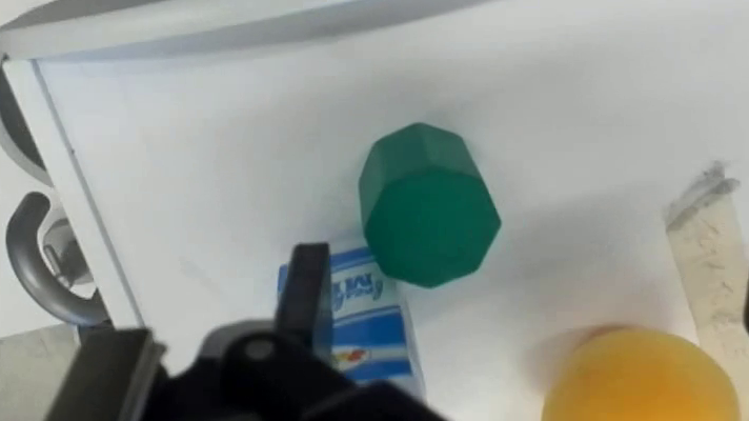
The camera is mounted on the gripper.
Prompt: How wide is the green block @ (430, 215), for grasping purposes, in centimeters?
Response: 3.8 centimeters.

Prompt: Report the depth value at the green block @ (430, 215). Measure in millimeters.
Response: 222 millimeters.

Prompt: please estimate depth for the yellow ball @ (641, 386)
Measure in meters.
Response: 0.241 meters.

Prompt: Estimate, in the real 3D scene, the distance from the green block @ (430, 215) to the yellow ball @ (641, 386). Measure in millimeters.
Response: 88 millimeters.

